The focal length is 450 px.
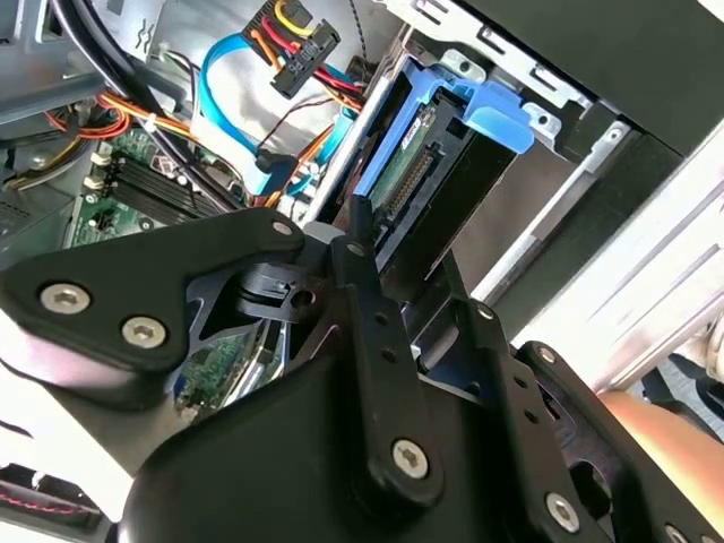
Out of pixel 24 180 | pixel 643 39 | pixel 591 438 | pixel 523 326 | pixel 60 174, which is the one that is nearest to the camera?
pixel 591 438

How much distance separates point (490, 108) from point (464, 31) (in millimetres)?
46

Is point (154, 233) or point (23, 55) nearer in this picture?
point (154, 233)

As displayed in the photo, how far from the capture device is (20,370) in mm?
62

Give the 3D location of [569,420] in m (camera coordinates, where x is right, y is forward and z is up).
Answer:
(0.048, 0.103, -0.035)

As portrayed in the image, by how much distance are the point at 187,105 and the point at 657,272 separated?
1.297 ft

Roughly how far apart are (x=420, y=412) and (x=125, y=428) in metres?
0.044

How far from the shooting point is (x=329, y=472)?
0.210 ft

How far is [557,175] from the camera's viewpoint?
186 mm

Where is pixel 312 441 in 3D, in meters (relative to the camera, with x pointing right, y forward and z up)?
(-0.007, 0.067, -0.026)

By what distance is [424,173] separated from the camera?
12.8cm

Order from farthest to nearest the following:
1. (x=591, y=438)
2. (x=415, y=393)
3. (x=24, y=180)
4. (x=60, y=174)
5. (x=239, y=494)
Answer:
(x=60, y=174) > (x=24, y=180) > (x=591, y=438) > (x=415, y=393) > (x=239, y=494)

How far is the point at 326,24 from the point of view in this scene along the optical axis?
0.421 ft

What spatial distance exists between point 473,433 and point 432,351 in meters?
0.045

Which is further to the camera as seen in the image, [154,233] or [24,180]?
[24,180]

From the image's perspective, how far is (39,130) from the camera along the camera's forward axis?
30.2 cm

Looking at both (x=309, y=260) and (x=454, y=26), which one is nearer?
(x=309, y=260)

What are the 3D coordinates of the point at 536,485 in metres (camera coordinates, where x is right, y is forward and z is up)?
(0.027, 0.069, -0.034)

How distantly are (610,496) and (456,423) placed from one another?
0.127 feet

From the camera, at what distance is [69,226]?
36.2 cm

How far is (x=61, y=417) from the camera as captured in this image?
62 millimetres

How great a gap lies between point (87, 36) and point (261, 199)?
117mm

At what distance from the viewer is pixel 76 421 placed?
6.1cm
